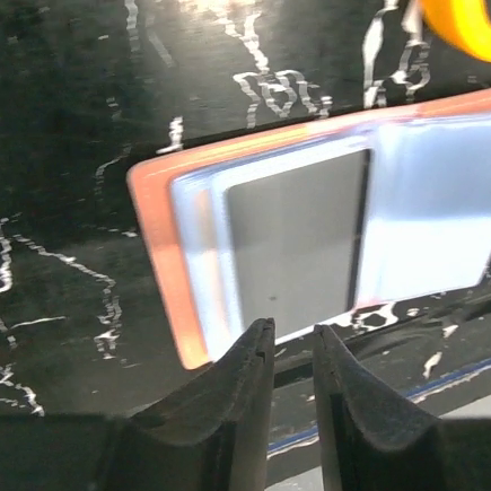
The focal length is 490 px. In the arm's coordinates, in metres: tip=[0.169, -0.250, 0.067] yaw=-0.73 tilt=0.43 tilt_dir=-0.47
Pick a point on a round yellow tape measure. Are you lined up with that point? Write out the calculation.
Round yellow tape measure: at (457, 23)
Where the gripper would land: (247, 254)
Offset right in the image ≈ 0.064 m
Offset up in the image ≈ 0.074 m
Image right, in the arm's axes = (cos(yaw), sin(yaw)) = (cos(-0.73), sin(-0.73)) = (0.745, -0.667)
Image up, in the arm's axes = (-sin(yaw), cos(yaw)) = (0.667, 0.745)
Move = offset right × image right + offset up × image up = 0.064 × (0.745, -0.667) + 0.074 × (0.667, 0.745) = (0.097, 0.012) m
New position = tip + move = (0.169, -0.250) + (0.097, 0.012) = (0.266, -0.238) m
Distance to move = √(0.097² + 0.012²) = 0.098 m
Lined up (within 0.02 m)? 0.098 ≥ 0.02, so no
